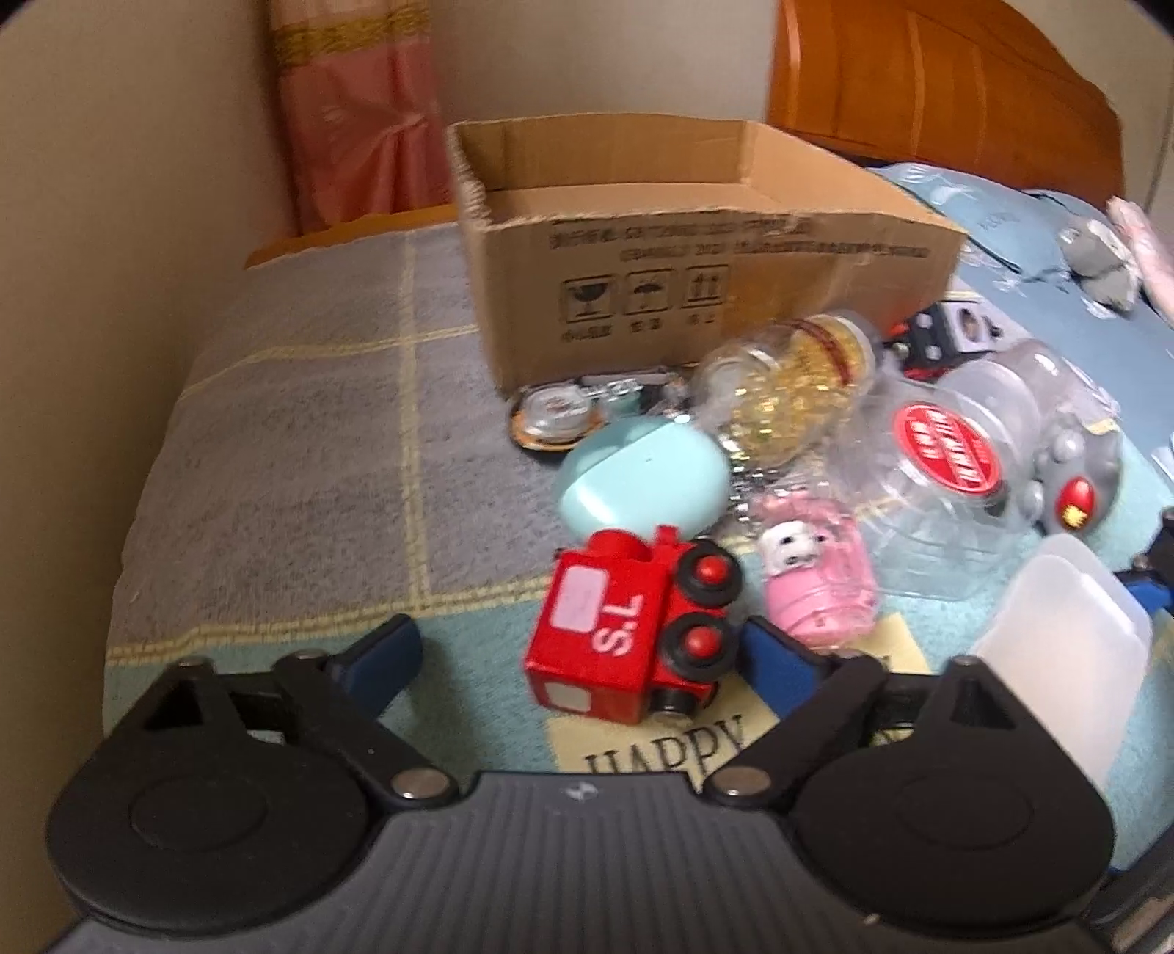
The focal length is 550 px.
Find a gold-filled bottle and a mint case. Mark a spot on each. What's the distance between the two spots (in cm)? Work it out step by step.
Gold-filled bottle: pixel (793, 390), depth ≈ 17.3 cm
Mint case: pixel (646, 478), depth ≈ 16.8 cm
Difference in the image plane ≈ 6.0 cm
Depth difference = 17.3 - 16.8 = 0.5 cm
Distance = √(difference in the image plane² + depth difference²) = √(6.0² + 0.5²) = 6.0 cm
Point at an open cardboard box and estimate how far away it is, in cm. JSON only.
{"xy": [698, 243], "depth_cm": 18.8}
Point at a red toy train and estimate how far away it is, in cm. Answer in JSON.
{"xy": [632, 624], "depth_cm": 12.9}
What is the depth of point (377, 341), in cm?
25.0
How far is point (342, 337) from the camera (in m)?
0.253
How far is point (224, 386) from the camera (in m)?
0.226
